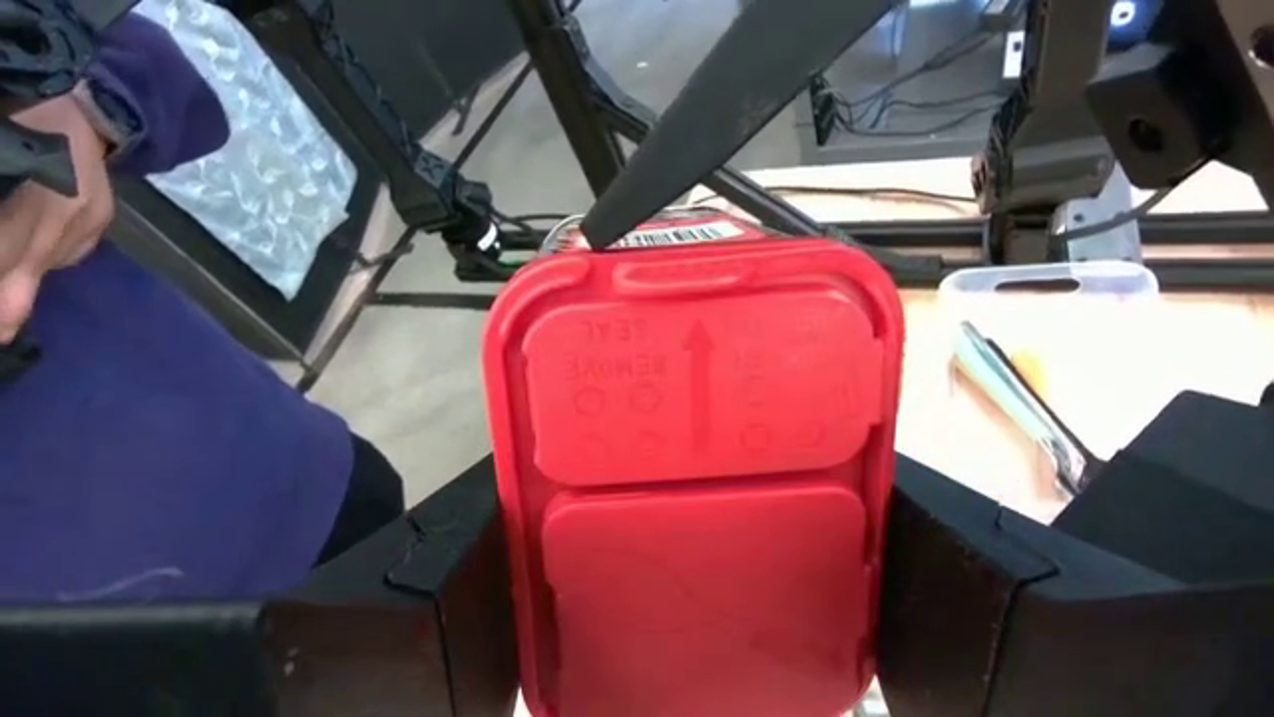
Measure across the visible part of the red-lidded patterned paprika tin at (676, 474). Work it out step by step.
Actual span ≈ 4.4 cm
Edges: (496, 474), (890, 474)
Apparent span = 890 − 496 = 394 px
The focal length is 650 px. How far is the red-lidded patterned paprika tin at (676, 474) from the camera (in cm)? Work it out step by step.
Depth = focal length × actual span ÷ apparent span = 650 × 4.4 ÷ 394 = 7.3 cm
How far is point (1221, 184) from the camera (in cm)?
54.8
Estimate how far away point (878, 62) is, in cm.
190.8
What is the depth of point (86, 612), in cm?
3.5
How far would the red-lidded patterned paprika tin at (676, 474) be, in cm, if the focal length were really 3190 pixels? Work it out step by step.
Depth = focal length × actual span ÷ apparent span = 3190 × 4.4 ÷ 394 = 35.6 cm
